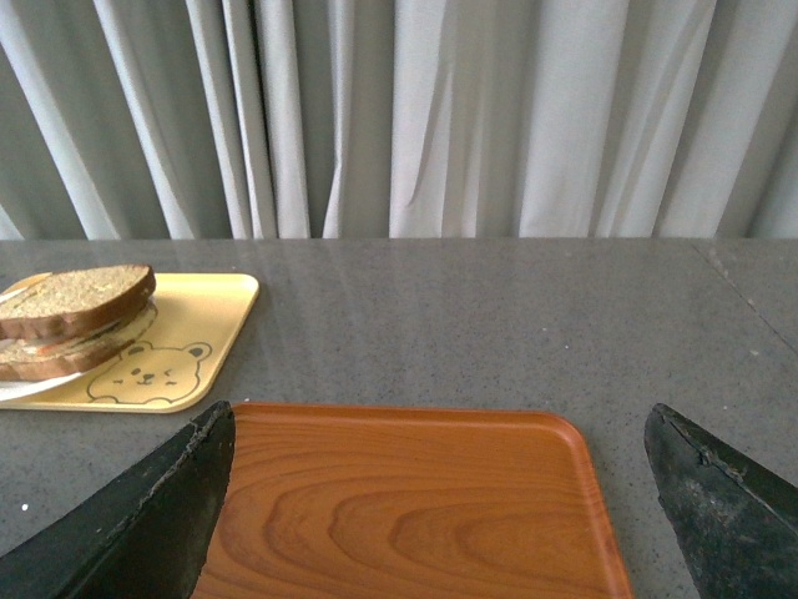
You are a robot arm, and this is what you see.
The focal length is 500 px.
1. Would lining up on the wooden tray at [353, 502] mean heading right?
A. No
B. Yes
A
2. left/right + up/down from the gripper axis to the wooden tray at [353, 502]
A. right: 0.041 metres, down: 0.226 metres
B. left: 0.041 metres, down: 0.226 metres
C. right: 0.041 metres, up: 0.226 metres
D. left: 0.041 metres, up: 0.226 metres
B
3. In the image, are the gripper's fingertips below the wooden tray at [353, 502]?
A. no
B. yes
A
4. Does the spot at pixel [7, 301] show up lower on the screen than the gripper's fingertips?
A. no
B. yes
A
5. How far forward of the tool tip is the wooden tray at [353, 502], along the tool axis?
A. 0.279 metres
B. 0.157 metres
B
